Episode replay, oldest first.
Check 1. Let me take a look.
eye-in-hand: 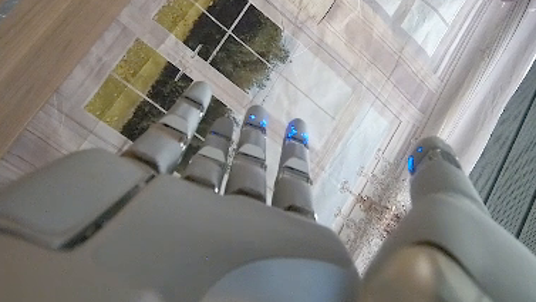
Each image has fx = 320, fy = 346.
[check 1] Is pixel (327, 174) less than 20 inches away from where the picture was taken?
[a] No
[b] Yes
[a] No

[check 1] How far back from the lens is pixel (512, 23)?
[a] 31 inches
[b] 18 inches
[a] 31 inches

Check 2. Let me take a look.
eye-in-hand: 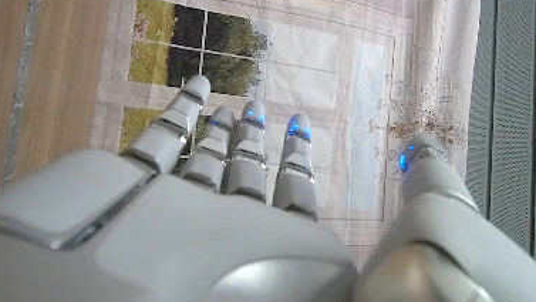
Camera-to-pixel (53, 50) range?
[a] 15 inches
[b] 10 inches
[a] 15 inches

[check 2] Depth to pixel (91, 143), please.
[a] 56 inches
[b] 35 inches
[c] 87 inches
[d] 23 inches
[d] 23 inches

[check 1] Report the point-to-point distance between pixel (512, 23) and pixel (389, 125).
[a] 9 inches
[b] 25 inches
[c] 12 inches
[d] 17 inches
[d] 17 inches

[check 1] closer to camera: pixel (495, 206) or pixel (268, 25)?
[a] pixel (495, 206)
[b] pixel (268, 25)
[b] pixel (268, 25)

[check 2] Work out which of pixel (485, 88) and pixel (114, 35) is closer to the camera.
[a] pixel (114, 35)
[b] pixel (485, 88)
[a] pixel (114, 35)

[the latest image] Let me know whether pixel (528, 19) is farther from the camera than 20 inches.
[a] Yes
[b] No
[a] Yes

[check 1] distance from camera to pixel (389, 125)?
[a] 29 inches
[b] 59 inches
[a] 29 inches

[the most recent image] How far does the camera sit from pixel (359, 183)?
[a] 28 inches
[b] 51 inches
[a] 28 inches

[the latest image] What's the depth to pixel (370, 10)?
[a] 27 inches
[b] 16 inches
[a] 27 inches

